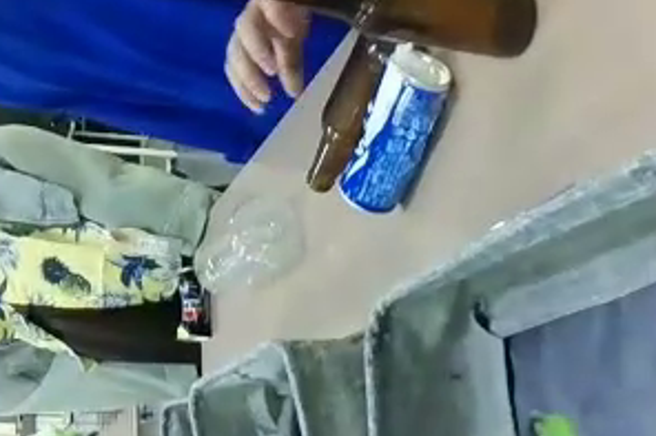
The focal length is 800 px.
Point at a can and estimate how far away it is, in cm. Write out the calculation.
Location: (411, 98)
Opposite edges: (366, 119), (428, 144)
Apparent size = √((428 − 366)² + (144 − 119)²) = 67 px
True size ≈ 5.1 cm
Depth = focal length × true size / apparent size = 800 × 5.1 / 67 = 60.9 cm
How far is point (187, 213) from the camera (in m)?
1.293
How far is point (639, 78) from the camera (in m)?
0.402
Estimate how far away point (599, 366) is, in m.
0.412
